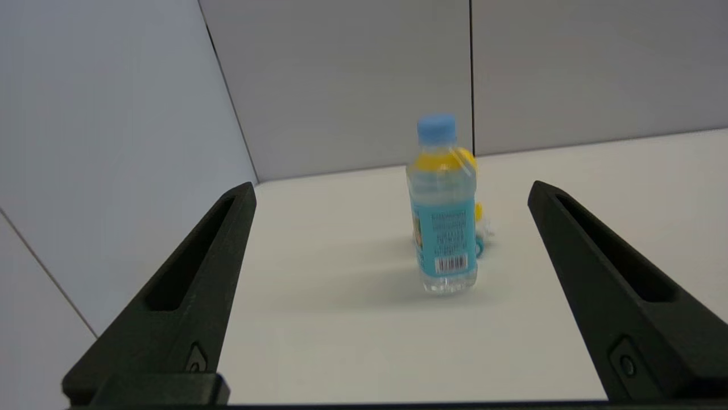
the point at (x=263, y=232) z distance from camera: 55.3 centimeters
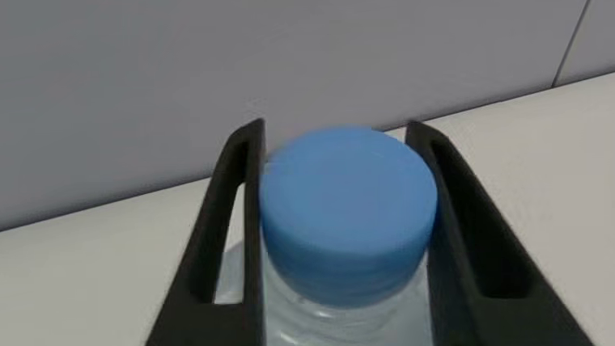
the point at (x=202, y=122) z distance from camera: 31.1 centimeters
